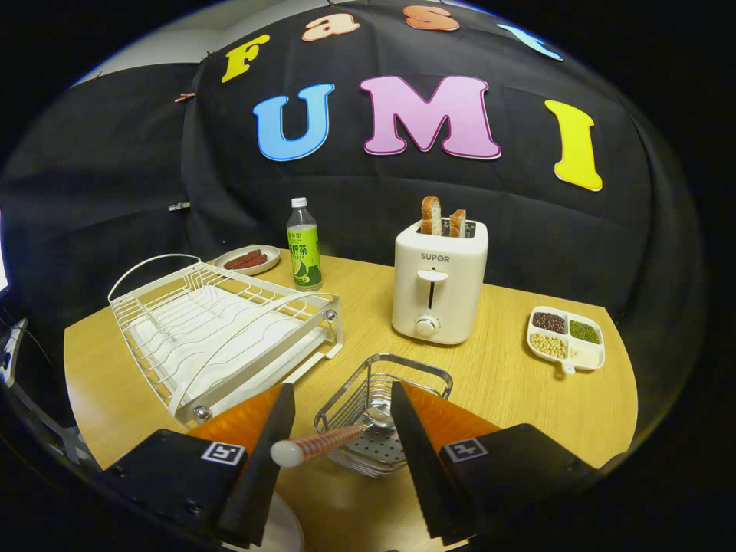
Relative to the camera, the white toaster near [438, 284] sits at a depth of 0.29 meters.
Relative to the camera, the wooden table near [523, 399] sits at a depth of 0.22 meters.
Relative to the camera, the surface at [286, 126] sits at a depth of 0.62 meters.
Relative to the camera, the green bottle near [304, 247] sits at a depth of 0.45 meters.
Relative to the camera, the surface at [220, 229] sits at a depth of 0.94 meters.
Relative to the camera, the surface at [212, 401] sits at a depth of 0.16 meters.
